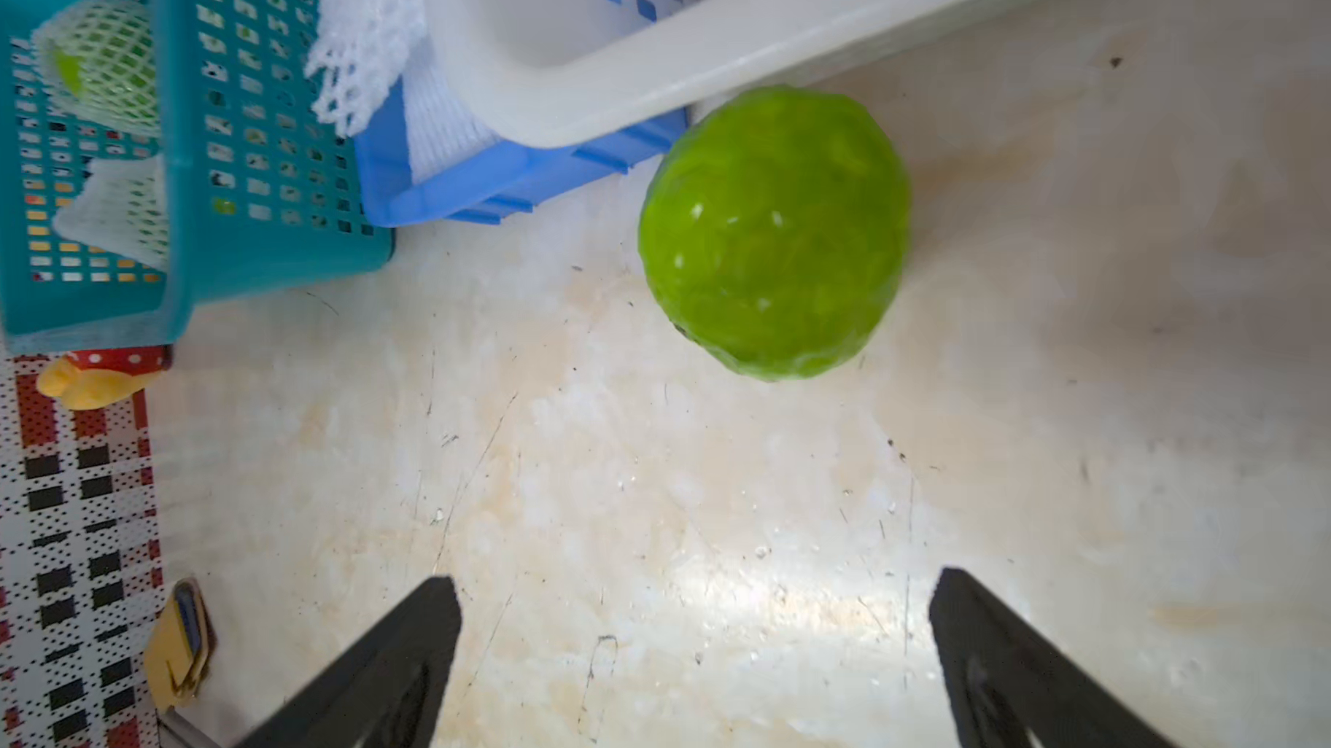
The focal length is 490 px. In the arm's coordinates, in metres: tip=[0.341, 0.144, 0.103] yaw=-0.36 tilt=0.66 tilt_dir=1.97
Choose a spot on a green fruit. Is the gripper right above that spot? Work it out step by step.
Green fruit: at (726, 197)
Going straight down, the gripper lands at: (812, 480)
Offset right in the image ≈ -0.002 m
Offset up in the image ≈ 0.080 m
Image right, in the arm's axes = (cos(yaw), sin(yaw)) = (cos(-0.36), sin(-0.36)) = (0.936, -0.352)
Image up, in the arm's axes = (-sin(yaw), cos(yaw)) = (0.352, 0.936)
Move = offset right * image right + offset up * image up = -0.002 * (0.936, -0.352) + 0.080 * (0.352, 0.936) = (0.026, 0.076) m
Goal = tip + move = (0.341, 0.144) + (0.026, 0.076) = (0.367, 0.220) m
Length of the move = sqrt(0.026^2 + 0.076^2) = 0.080 m
Lined up (within 0.02 m)? 0.080 >= 0.02, so no
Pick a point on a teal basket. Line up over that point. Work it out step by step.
Teal basket: at (269, 224)
Going straight down, the gripper lands at: (812, 480)
Offset right in the image ≈ -0.232 m
Offset up in the image ≈ 0.094 m
Image right, in the arm's axes = (cos(yaw), sin(yaw)) = (cos(-0.36), sin(-0.36)) = (0.936, -0.352)
Image up, in the arm's axes = (-sin(yaw), cos(yaw)) = (0.352, 0.936)
Move = offset right * image right + offset up * image up = -0.232 * (0.936, -0.352) + 0.094 * (0.352, 0.936) = (-0.184, 0.170) m
Goal = tip + move = (0.341, 0.144) + (-0.184, 0.170) = (0.157, 0.314) m
Length of the move = sqrt((-0.184)^2 + 0.170^2) = 0.251 m
Already lined up (within 0.02 m)? 0.251 >= 0.02, so no
